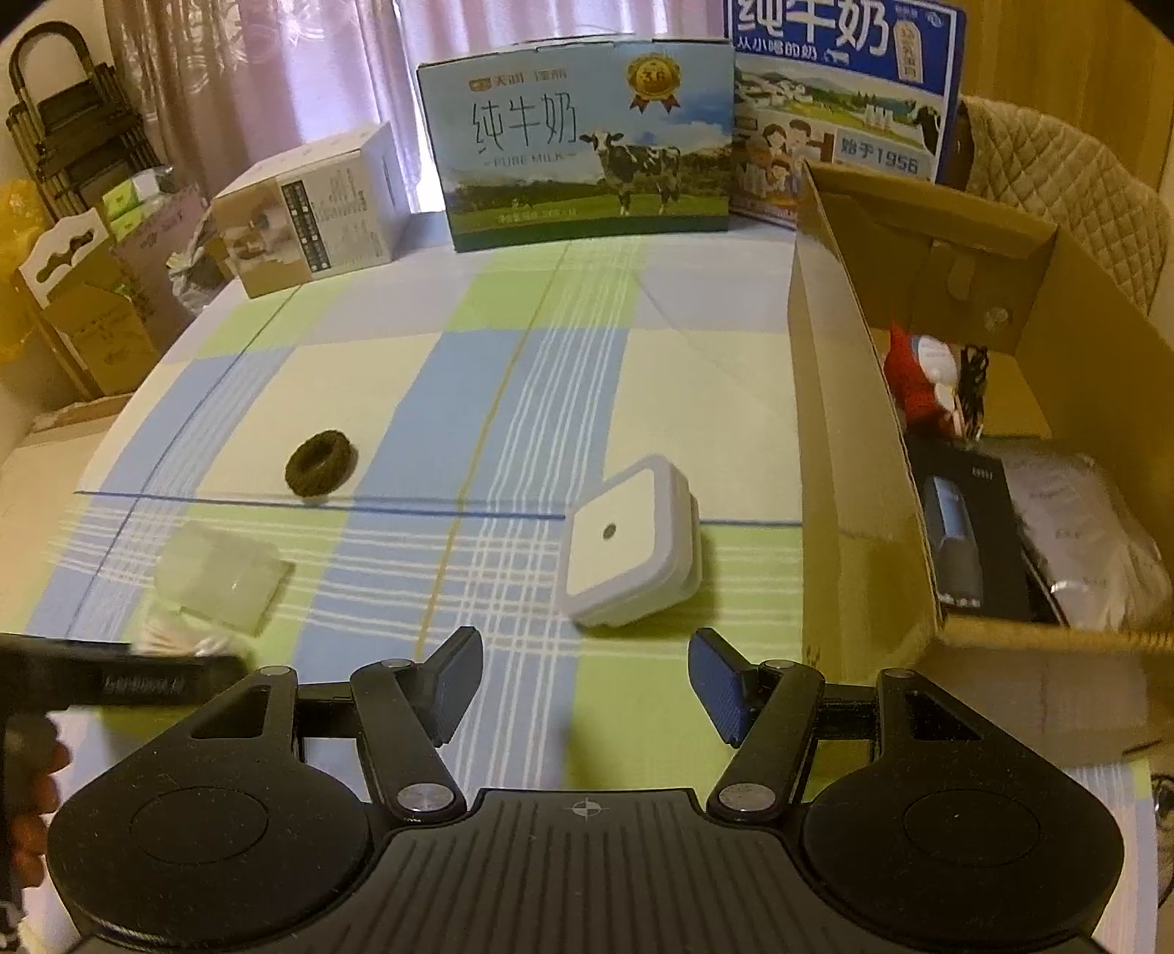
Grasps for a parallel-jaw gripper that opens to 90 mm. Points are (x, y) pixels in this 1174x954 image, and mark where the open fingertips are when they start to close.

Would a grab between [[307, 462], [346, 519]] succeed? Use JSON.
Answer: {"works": false, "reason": "finger_hits_object"}

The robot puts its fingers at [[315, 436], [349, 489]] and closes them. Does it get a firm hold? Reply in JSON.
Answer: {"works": true}

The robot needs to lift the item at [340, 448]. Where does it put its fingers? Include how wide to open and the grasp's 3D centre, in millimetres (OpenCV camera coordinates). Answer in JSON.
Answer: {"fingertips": [[299, 440], [346, 500]], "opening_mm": 79, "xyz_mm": [-168, -25, 317]}

